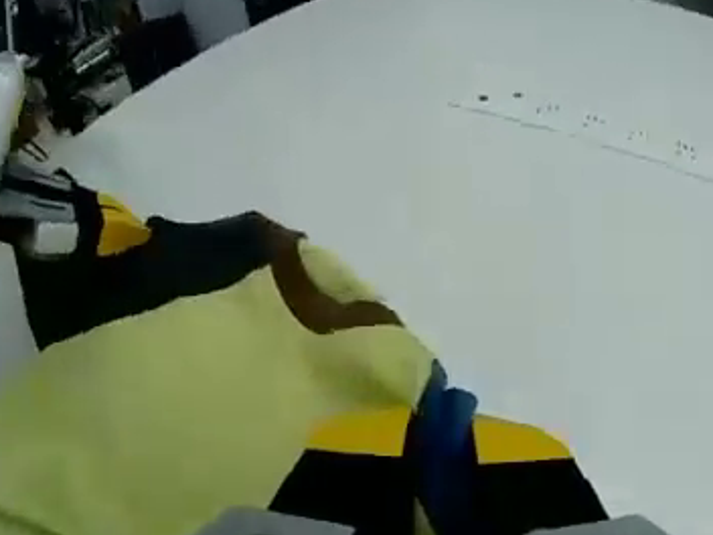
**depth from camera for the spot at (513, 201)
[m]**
0.26

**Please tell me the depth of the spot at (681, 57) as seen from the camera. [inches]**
15

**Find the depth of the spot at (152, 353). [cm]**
22

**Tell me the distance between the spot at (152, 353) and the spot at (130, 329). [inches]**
1

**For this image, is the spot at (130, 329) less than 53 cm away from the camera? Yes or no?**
yes

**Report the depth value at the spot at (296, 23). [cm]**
61

